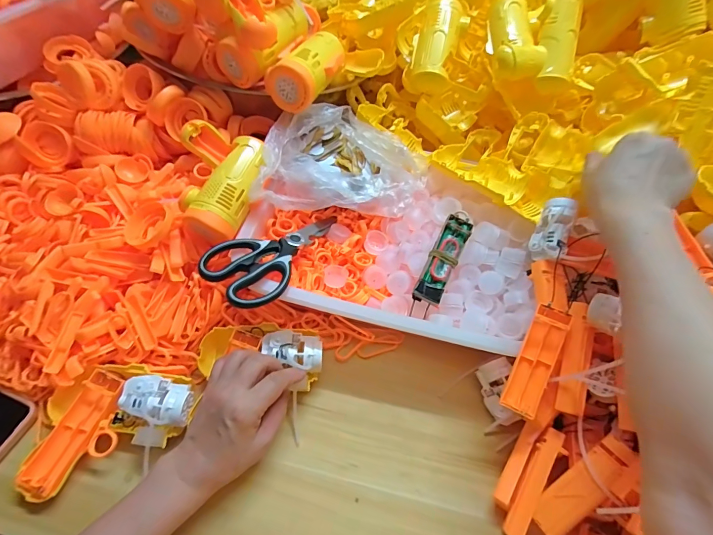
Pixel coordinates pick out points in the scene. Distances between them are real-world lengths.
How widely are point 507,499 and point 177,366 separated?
36.9 cm

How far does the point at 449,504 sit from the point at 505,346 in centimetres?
17.0

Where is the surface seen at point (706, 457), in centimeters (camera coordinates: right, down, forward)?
(18.1, 9.8, 18.8)

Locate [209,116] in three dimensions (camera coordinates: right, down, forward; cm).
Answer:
(-20.1, -20.6, 49.6)

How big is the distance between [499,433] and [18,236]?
24.43 inches

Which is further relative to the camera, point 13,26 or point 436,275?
point 13,26

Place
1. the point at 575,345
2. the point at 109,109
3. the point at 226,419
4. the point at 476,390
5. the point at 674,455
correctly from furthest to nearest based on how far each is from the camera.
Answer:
the point at 109,109
the point at 476,390
the point at 575,345
the point at 226,419
the point at 674,455

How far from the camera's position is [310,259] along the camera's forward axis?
458 mm

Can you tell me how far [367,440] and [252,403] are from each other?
138 mm

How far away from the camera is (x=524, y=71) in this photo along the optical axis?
46.6 cm

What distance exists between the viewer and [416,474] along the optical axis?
1.244 ft

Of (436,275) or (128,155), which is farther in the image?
(128,155)

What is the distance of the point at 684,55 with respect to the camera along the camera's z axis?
1.427ft

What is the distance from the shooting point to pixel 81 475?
0.36 meters

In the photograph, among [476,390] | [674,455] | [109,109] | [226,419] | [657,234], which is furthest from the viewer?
[109,109]

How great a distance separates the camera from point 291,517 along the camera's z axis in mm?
355

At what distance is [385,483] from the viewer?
0.37m

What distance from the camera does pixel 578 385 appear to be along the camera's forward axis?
1.157 ft

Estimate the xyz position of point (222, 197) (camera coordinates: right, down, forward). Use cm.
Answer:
(-15.1, -7.9, 41.0)

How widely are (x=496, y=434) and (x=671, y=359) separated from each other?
0.766 feet

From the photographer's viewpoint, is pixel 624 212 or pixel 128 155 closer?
pixel 624 212

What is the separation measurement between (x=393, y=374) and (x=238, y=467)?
7.74 inches

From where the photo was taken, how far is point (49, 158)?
1.635 feet
